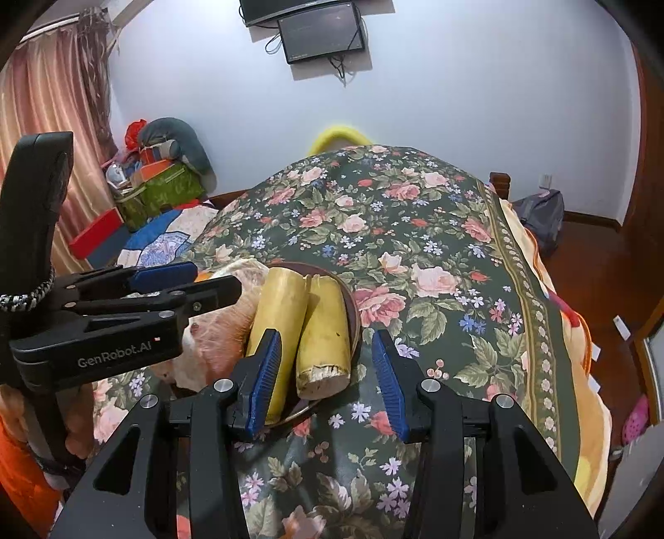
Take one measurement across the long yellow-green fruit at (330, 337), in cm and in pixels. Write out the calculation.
Real size ≈ 3.3 cm
Opposite edges: (300, 337), (348, 337)
Size in the image = 348 - 300 = 48 px
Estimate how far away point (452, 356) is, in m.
0.186
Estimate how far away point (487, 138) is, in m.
1.021
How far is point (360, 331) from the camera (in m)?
0.217
